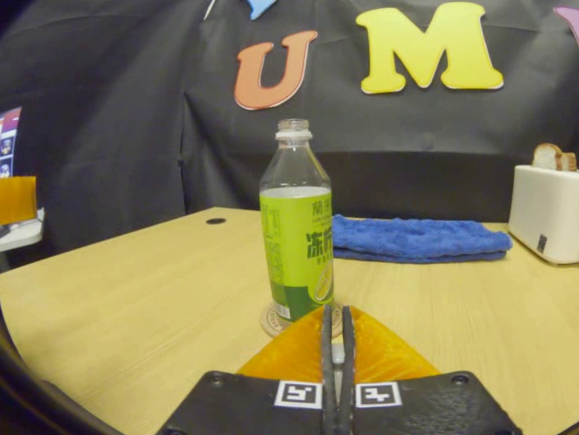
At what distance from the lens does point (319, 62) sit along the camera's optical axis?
0.64 meters

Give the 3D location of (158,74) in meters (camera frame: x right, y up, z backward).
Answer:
(-0.611, 0.670, -0.891)

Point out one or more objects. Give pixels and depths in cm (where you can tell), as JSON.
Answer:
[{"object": "water bottle", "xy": [296, 225]}, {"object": "folded blue towel", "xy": [415, 238], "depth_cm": 41.8}, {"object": "wooden table", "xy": [140, 307], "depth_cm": 28.4}, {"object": "round coaster", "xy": [272, 322], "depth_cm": 25.2}, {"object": "white toaster", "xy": [559, 213], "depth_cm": 22.6}]

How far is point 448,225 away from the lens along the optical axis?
439 mm

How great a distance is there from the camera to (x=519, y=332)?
0.529 feet

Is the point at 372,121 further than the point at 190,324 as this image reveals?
Yes

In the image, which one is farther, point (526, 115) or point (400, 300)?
point (526, 115)

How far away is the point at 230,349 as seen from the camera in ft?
0.71

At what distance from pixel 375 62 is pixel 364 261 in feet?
1.83

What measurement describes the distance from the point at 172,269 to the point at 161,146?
76.5cm

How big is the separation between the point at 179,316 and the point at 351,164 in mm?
535

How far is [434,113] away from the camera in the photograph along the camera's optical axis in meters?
0.49

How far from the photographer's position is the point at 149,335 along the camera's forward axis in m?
0.23

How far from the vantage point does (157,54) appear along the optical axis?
0.86 metres

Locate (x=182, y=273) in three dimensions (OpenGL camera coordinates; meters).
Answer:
(-0.174, -0.102, -0.392)

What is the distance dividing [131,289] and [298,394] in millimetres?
362

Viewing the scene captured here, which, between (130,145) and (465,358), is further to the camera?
(130,145)

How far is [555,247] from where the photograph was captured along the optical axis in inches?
9.32
